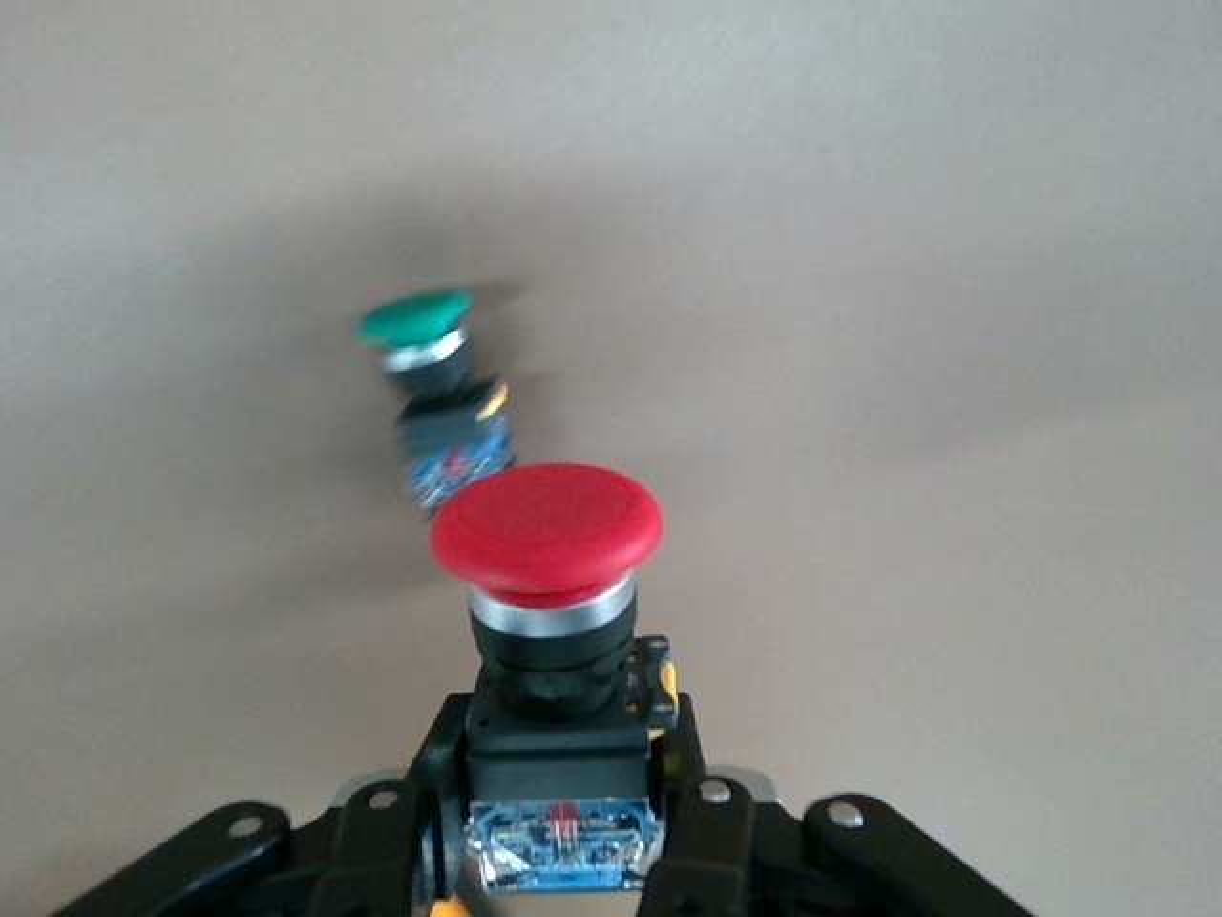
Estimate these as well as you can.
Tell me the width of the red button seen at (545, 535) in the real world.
Around 4.0 centimetres, I'd say.

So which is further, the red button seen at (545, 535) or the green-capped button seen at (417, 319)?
That would be the green-capped button.

